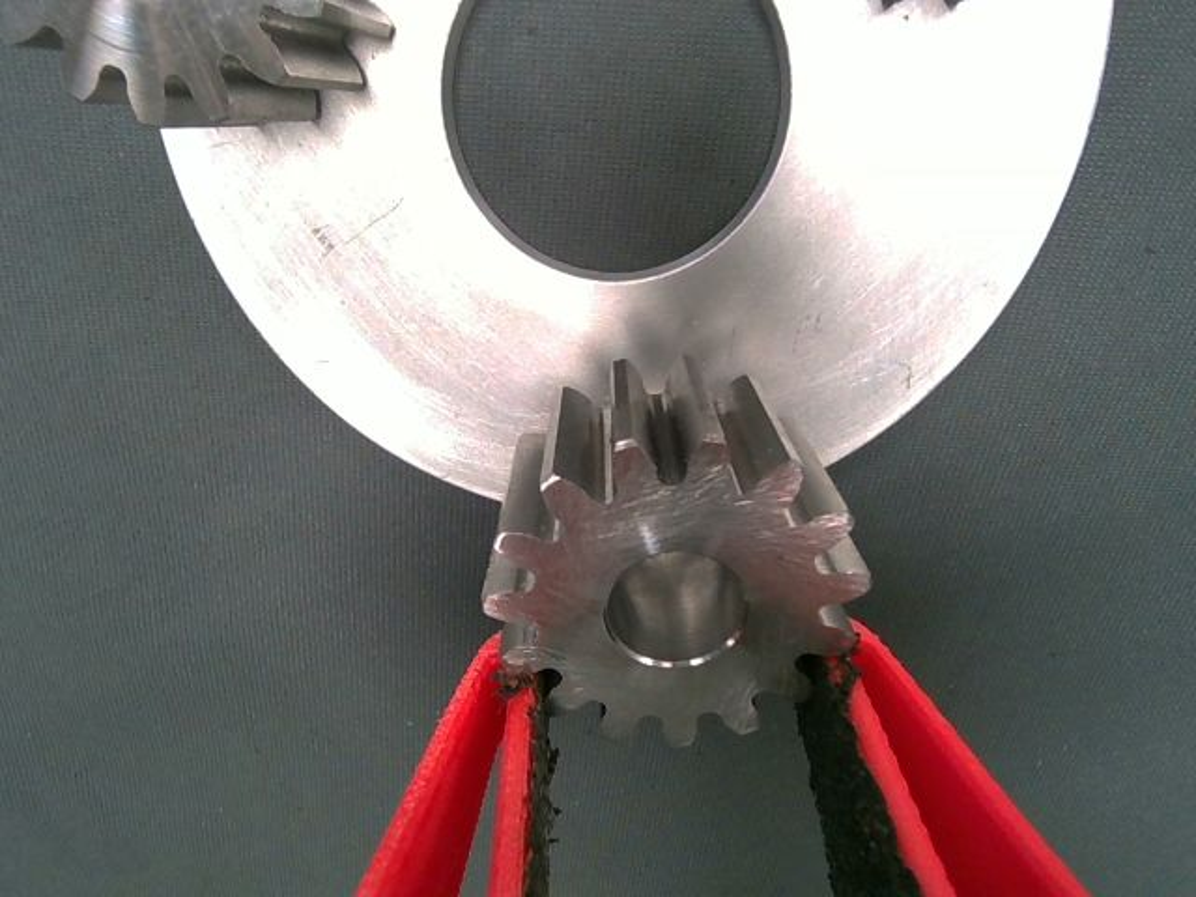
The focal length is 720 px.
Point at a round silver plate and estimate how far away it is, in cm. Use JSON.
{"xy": [894, 225], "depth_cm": 10.8}
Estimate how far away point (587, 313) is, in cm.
11.6
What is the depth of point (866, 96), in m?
0.101
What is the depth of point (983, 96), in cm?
10.0
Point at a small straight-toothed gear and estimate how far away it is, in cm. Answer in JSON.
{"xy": [675, 475], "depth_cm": 7.1}
